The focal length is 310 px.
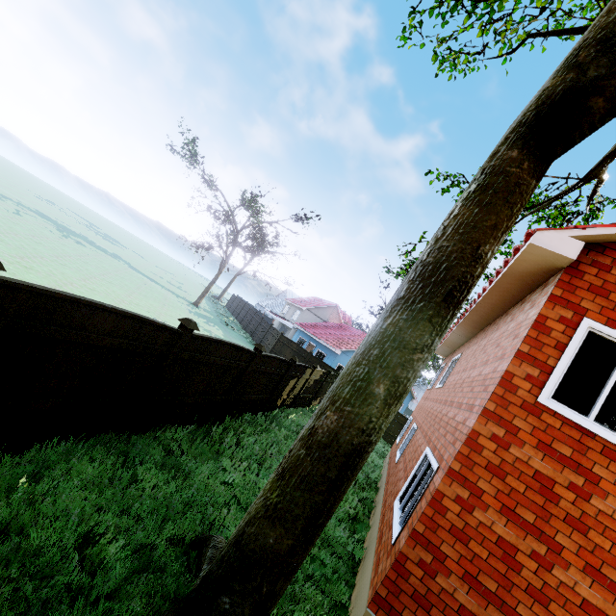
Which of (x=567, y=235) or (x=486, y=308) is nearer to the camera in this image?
(x=567, y=235)

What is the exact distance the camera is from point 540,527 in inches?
157

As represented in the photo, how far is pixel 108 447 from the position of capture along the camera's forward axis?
5145 millimetres

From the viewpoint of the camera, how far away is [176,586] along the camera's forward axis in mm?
3793

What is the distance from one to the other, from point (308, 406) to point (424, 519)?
12.9 meters

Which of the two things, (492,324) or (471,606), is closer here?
(471,606)

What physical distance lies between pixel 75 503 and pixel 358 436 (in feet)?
12.6

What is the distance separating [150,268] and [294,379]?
3336 centimetres

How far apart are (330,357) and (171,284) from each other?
2095cm

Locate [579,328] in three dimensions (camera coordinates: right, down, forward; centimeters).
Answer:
(390, 30, 441)

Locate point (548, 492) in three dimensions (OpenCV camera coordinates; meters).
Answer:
(3.17, 2.44, 4.07)

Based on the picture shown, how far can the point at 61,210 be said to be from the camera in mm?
38344

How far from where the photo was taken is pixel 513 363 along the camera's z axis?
4555mm

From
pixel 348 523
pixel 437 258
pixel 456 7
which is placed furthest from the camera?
pixel 348 523

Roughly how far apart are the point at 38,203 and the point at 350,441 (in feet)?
138

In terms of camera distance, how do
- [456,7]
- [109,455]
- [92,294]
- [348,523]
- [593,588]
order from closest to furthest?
1. [593,588]
2. [109,455]
3. [456,7]
4. [348,523]
5. [92,294]

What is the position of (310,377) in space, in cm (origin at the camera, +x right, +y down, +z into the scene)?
(11, 319, 1410)

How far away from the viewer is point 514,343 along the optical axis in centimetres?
495

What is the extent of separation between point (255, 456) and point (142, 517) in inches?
144

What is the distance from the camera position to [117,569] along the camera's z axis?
138 inches

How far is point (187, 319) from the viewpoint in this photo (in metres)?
5.59

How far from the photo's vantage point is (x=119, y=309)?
425cm

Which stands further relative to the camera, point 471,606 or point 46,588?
point 471,606
